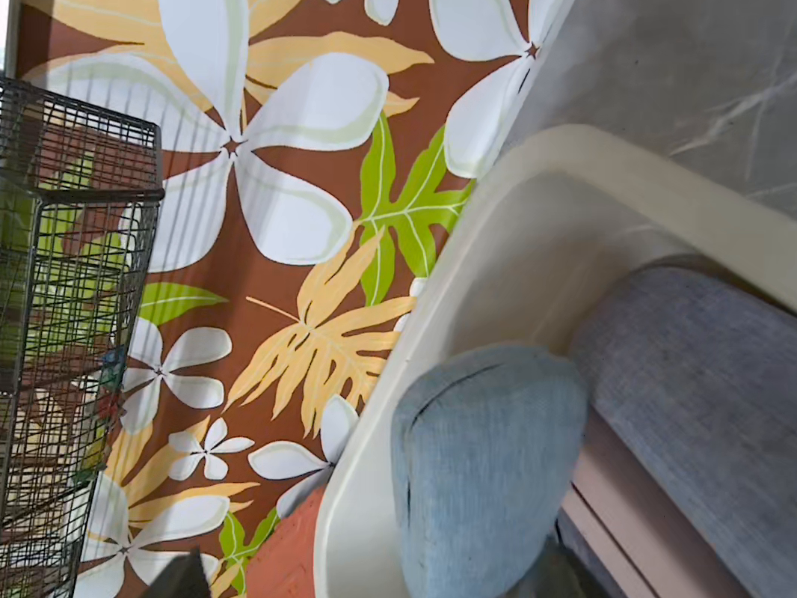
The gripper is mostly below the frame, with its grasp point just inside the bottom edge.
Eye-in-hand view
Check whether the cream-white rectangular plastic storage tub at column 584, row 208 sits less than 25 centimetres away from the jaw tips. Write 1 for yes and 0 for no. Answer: 1
